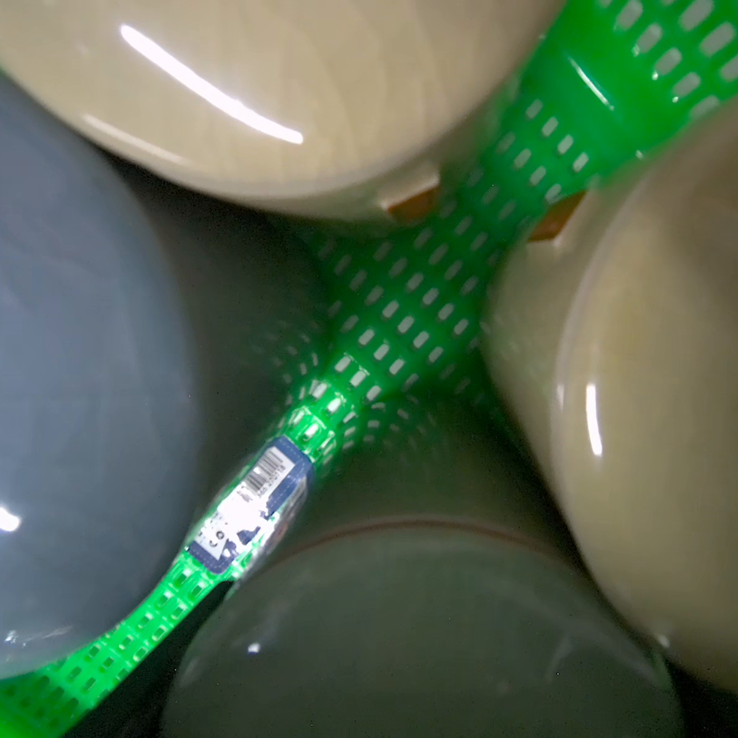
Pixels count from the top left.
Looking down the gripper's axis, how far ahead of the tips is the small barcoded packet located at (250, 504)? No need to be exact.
4 centimetres.
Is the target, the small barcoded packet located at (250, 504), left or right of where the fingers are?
Left.
